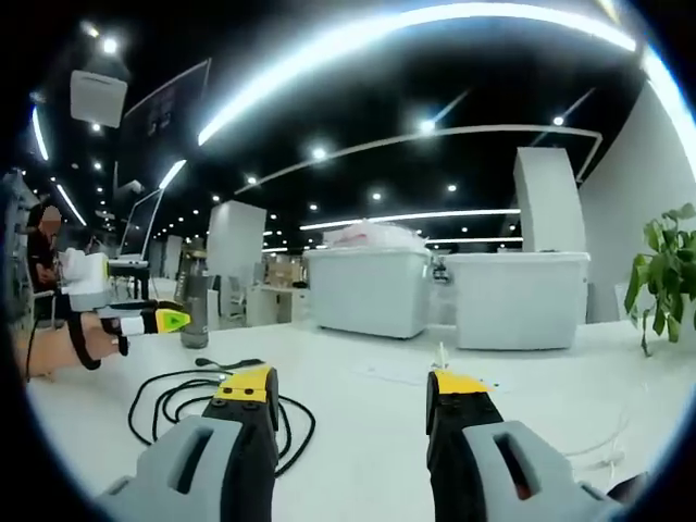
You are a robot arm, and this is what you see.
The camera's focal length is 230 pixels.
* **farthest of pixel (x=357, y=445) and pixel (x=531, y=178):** Pixel (x=531, y=178)
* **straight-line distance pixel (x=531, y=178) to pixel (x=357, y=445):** 305 cm
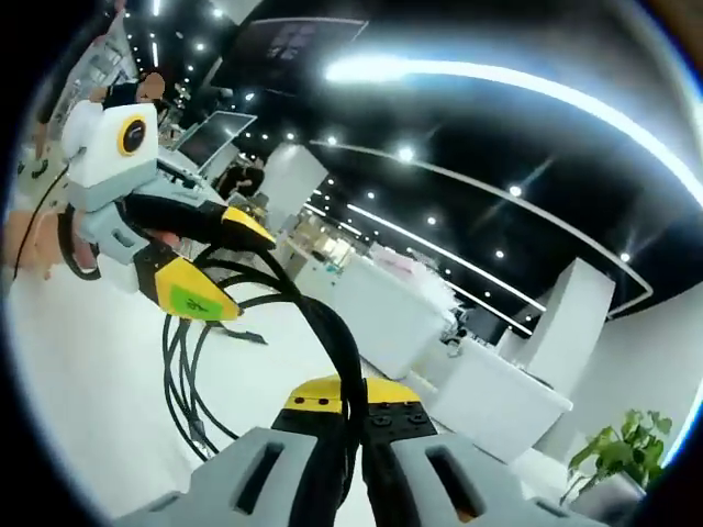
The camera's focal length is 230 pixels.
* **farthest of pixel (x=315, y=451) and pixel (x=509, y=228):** Pixel (x=509, y=228)
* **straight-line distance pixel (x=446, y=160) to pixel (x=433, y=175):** 51 cm
